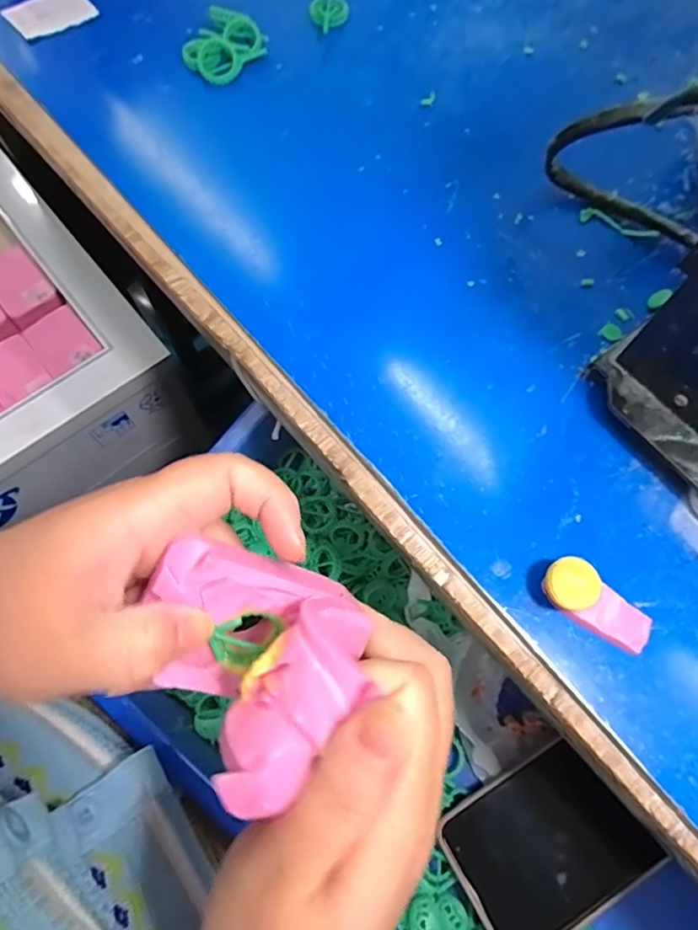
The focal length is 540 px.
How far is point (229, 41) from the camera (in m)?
0.32
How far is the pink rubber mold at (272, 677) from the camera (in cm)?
16.9
